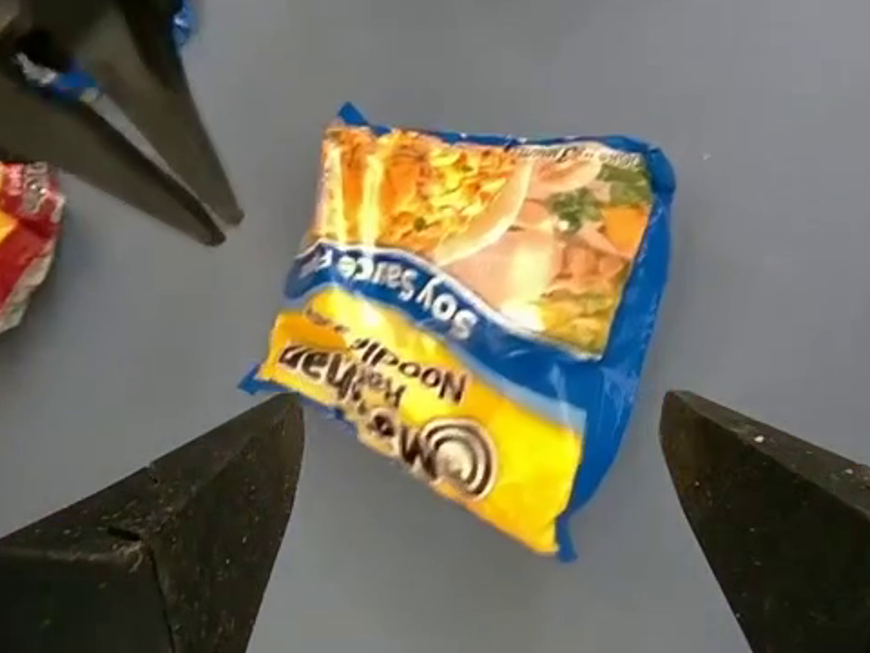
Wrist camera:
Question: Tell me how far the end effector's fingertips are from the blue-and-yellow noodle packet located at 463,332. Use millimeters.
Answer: Approx. 53 mm

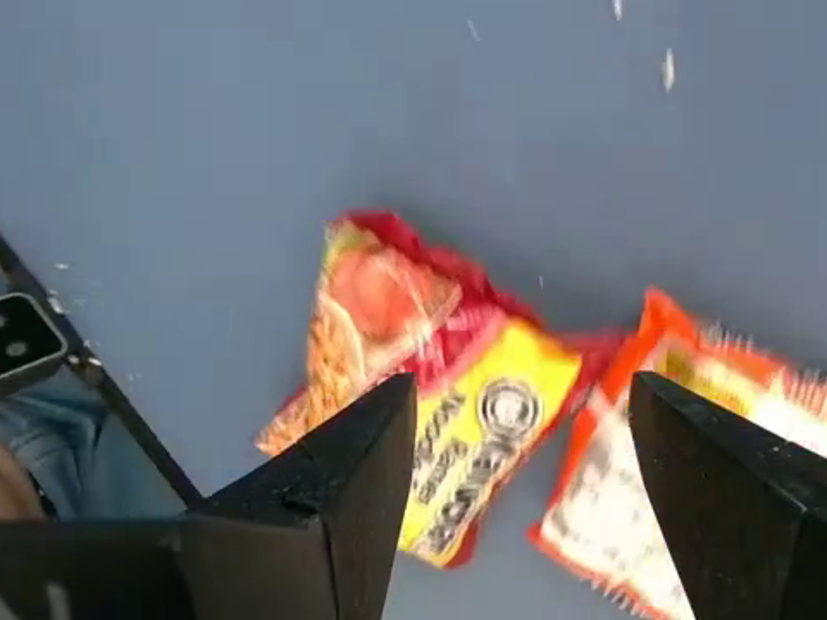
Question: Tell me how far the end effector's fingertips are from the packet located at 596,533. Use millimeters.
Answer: Approx. 120 mm

